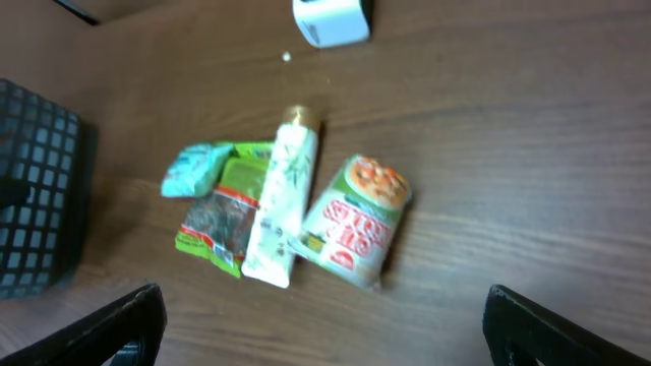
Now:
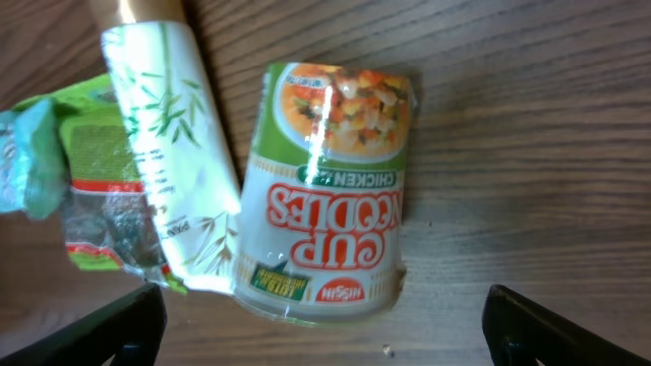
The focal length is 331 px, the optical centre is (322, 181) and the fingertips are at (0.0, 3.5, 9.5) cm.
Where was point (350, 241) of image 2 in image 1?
[356, 236]
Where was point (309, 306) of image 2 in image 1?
[324, 259]
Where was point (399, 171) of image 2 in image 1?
[391, 219]
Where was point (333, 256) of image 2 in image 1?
[346, 239]
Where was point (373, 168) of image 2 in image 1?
[378, 208]
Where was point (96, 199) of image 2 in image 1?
[225, 199]
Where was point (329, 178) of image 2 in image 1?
[358, 204]
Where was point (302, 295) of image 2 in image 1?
[323, 251]
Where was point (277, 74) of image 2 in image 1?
[352, 158]
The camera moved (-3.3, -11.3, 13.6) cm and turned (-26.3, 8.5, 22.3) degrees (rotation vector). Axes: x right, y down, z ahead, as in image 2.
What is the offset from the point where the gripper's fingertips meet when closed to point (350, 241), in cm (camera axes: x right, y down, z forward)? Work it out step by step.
Same point in image 1: (356, 236)
Lens distortion: small
With the camera's turn undone = (356, 236) rotated by (26.3, -8.5, -22.3) degrees = (296, 76)
Parallax in y = 76 - 241 = -165 px
Pixels from centre = 76 - 181 = -105 px
Depth = (focal length · move down - pixels from centre · move ahead) / parallax = (331 · (-11.3) - (-105) · 13.6) / (-165) = (-3740.3 - (-1428)) / (-165) = -2312.3 / (-165) = 14.0 cm
Right of the camera = (x - centre x) · depth / focal length = (350 - 322) · 14.0 / 331 = 1.2 cm
Down from the camera = (y - centre y) · depth / focal length = (241 - 181) · 14.0 / 331 = 2.5 cm
From the fingertips = (right, down, depth) - fingertips = (1.2, 2.5, 14.0) - (0.0, 3.5, 9.5) = (1.2, -1.0, 4.5) cm
Would closing now pinch that exact spot? no
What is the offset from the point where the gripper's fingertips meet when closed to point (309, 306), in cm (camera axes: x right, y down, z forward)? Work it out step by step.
Same point in image 1: (324, 259)
Lens distortion: small
With the camera's turn undone = (324, 259) rotated by (26.3, -8.5, -22.3) degrees = (275, 111)
Parallax in y = 111 - 306 = -195 px
Pixels from centre = 111 - 181 = -70 px
Depth = (focal length · move down - pixels from centre · move ahead) / parallax = (331 · (-11.3) - (-70) · 13.6) / (-195) = (-3740.3 - (-952)) / (-195) = -2788.3 / (-195) = 14.3 cm
Right of the camera = (x - centre x) · depth / focal length = (309 - 322) · 14.3 / 331 = -0.6 cm
Down from the camera = (y - centre y) · depth / focal length = (306 - 181) · 14.3 / 331 = 5.4 cm
From the fingertips = (right, down, depth) - fingertips = (-0.6, 5.4, 14.3) - (0.0, 3.5, 9.5) = (-0.6, 1.9, 4.8) cm
Would closing now pinch that exact spot? no
